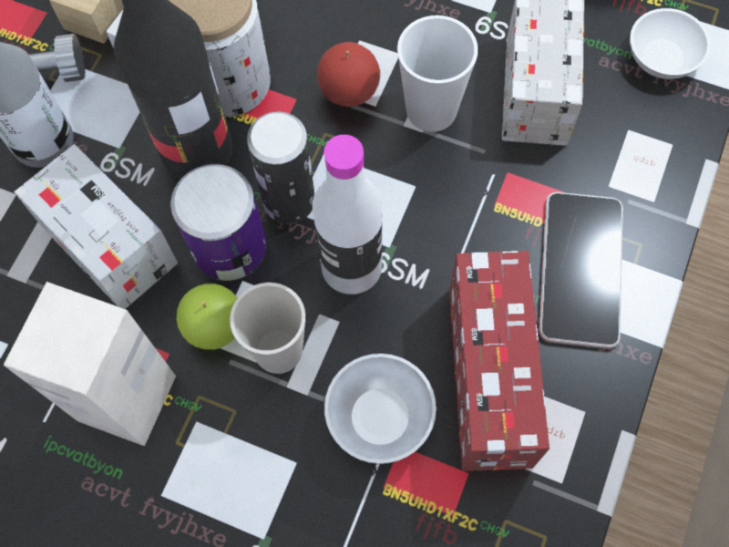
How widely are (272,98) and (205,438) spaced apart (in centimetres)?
36.9

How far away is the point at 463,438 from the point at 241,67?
1.360ft

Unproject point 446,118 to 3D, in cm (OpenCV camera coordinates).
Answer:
(8.3, -15.8, 96.7)

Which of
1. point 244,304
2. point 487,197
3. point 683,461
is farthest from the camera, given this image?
point 683,461

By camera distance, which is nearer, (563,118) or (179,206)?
(179,206)

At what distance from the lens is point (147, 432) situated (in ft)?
2.85

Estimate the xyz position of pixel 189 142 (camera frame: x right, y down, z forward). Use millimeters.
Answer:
(-167, -125, 901)

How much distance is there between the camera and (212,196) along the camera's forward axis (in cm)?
84.4

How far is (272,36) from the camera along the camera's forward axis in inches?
40.86

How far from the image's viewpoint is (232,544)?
839mm

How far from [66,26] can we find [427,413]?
58.2 cm

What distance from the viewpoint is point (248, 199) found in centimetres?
84.2

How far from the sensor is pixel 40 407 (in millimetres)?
888

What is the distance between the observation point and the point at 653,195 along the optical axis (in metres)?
0.96

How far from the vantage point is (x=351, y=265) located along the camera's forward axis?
2.809 feet

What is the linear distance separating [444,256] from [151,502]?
0.36 metres

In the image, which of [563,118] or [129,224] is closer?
[129,224]

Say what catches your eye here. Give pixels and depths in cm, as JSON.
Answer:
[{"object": "phone", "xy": [581, 271], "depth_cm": 92.2}, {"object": "cup", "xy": [436, 59], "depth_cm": 96.4}]
